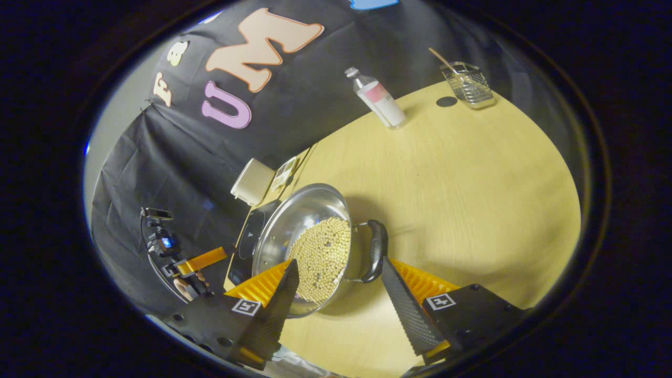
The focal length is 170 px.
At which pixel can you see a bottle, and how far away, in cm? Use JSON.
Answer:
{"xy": [377, 100], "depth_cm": 29.4}

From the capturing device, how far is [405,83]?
368 mm

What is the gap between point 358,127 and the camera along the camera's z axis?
49.2 centimetres

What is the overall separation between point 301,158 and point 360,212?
0.488 m

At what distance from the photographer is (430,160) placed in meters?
0.248

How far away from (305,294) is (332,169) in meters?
0.358

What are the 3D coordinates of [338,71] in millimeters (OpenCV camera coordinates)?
(7, -406, 372)

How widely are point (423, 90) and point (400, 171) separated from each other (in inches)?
13.03

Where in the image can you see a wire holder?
(467, 84)

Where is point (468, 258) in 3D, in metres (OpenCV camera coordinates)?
(0.152, 0.084, 0.137)

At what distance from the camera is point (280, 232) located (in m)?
0.382

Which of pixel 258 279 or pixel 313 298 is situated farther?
pixel 313 298

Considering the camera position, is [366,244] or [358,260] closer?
[358,260]

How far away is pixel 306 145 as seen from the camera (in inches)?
27.61

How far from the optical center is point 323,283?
0.255 meters

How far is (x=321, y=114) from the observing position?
0.542 m

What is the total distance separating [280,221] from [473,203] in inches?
15.06

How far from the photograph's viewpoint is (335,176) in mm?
434

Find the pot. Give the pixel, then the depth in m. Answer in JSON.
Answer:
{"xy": [304, 231], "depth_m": 0.373}
